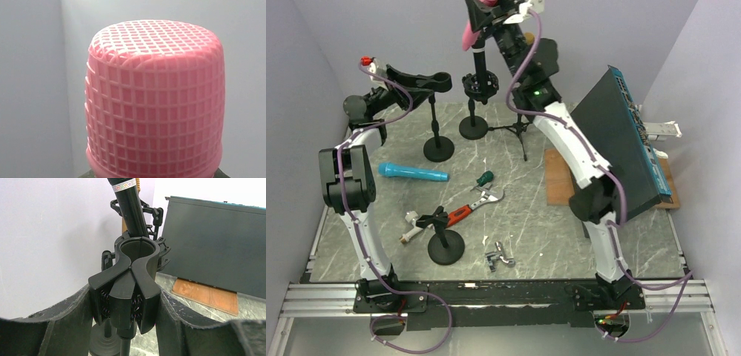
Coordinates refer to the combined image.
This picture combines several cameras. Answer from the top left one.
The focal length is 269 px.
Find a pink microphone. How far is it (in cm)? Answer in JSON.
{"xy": [154, 108], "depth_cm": 6.3}
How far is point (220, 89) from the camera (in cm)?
7.3
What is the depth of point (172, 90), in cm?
6.2
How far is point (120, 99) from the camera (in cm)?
6.3
